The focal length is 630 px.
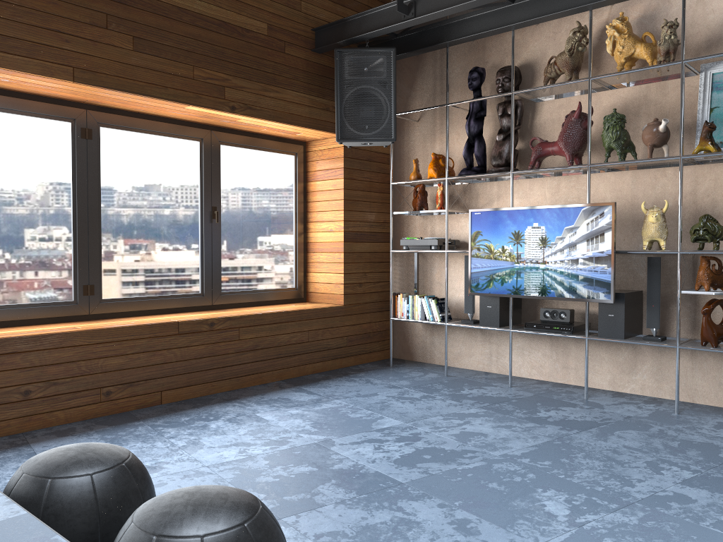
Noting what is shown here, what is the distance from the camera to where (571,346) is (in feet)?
15.2

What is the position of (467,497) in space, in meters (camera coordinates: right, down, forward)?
(0.43, 0.92, 2.53)

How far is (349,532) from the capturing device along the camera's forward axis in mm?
2218

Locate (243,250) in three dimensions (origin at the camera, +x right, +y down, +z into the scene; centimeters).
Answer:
(-95, -15, 508)

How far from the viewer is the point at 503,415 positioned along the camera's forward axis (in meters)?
3.78

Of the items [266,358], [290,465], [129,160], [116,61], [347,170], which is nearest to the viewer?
[290,465]

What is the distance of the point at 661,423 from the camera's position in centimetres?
362

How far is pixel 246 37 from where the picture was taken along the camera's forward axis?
14.7ft

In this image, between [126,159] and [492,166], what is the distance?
2777mm

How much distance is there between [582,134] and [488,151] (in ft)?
3.11

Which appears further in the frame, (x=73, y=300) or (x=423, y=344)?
(x=423, y=344)

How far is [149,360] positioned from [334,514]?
205 centimetres

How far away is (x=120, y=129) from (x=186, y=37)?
775 mm

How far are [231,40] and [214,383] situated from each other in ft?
7.86

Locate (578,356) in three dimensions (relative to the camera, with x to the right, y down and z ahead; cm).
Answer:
(160, 64, 460)

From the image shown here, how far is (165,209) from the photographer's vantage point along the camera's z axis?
4.55m

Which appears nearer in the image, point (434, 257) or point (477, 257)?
point (477, 257)

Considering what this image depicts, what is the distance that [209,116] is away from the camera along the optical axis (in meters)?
4.48

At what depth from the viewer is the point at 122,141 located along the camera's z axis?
4.30 m

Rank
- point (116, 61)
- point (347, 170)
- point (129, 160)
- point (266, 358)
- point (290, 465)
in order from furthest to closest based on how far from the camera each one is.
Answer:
point (347, 170) > point (266, 358) > point (129, 160) > point (116, 61) > point (290, 465)

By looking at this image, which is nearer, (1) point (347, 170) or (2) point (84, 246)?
(2) point (84, 246)

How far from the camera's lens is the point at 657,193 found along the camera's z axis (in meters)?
4.21

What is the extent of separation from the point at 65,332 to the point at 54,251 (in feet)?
2.22
